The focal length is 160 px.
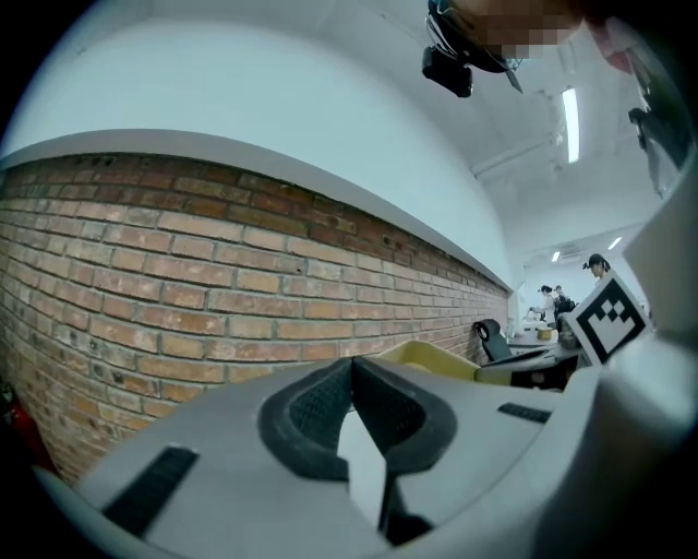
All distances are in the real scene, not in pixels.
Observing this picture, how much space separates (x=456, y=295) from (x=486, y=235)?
0.86 meters

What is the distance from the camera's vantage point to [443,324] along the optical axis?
807mm

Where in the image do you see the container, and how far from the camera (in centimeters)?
[426,355], 22.0 centimeters

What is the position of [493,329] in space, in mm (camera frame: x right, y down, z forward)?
(1061, 371, 963)

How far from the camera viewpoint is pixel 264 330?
0.37 metres

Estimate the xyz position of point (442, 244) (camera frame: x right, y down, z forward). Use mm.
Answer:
(465, -177, 757)

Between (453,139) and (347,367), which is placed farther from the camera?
(453,139)

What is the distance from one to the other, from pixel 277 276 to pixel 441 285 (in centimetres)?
82.1

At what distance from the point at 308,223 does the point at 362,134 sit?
0.39m

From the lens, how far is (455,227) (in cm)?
77.8

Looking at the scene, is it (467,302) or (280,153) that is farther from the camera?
(467,302)

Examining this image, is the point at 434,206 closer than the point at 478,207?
Yes

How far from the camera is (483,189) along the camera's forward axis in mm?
1830

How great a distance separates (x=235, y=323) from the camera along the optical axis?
33.6 cm

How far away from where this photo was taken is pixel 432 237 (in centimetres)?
69.7

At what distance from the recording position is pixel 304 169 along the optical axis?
0.37 meters

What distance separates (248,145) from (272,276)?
0.32 meters

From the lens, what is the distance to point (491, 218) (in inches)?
63.84
